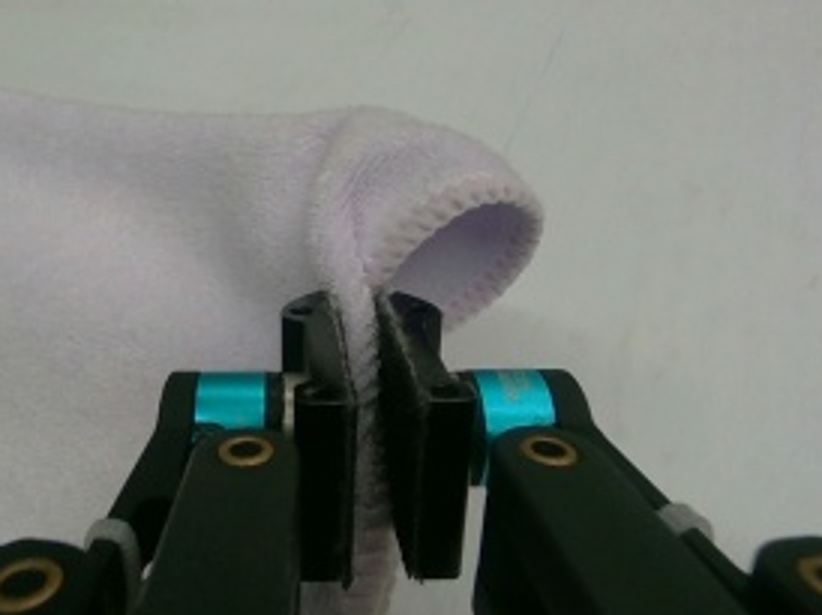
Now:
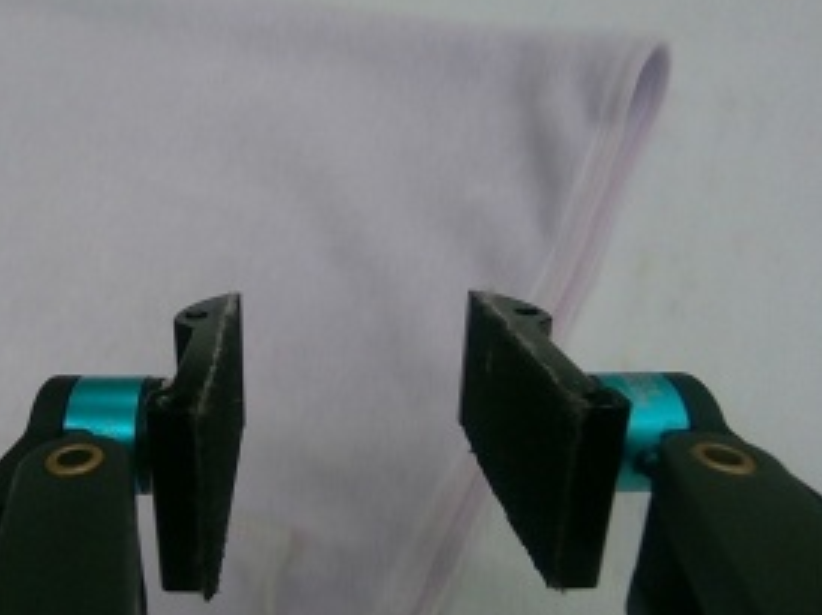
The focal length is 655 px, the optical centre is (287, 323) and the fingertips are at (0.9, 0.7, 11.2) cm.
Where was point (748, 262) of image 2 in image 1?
[724, 333]
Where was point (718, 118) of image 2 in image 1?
[683, 206]
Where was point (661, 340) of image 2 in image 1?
[648, 406]
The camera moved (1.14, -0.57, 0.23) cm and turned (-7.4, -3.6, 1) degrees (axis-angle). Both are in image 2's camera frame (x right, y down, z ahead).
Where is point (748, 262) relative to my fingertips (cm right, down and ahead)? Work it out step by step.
In image 1: (724, 333)
Lens distortion: small
With the camera's turn undone = (724, 333) rotated by (7.4, 3.6, -1) degrees = (789, 238)
Parallax in x = 789 - 748 = 41 px
Pixels from centre = 789 - 287 = 502 px
Depth = (focal length · move right - pixels from centre · move ahead) / parallax = (655 · 1.14 - 502 · 0.23) / 41 = (746.7 - 115.46) / 41 = 631.24 / 41 = 15.4 cm
Right of the camera ≈ 11.0 cm
Down from the camera ≈ -1.4 cm
From the fingertips = (right, down, depth) - fingertips = (11.0, -1.4, 15.4) - (0.9, 0.7, 11.2) = (10.1, -2.1, 4.2) cm
Would the fingertips close on that exact spot? no
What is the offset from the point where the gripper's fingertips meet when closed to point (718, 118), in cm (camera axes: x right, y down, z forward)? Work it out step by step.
In image 1: (683, 206)
Lens distortion: small
With the camera's turn undone = (683, 206) rotated by (7.4, 3.6, -1) degrees = (753, 101)
Parallax in x = 753 - 718 = 35 px
Pixels from centre = 753 - 287 = 466 px
Depth = (focal length · move right - pixels from centre · move ahead) / parallax = (655 · 1.14 - 466 · 0.23) / 35 = (746.7 - 107.18) / 35 = 639.52 / 35 = 18.3 cm
Right of the camera ≈ 12.2 cm
Down from the camera ≈ -5.8 cm
From the fingertips = (right, down, depth) - fingertips = (12.2, -5.8, 18.3) - (0.9, 0.7, 11.2) = (11.3, -6.5, 7.1) cm
Would the fingertips close on that exact spot? no
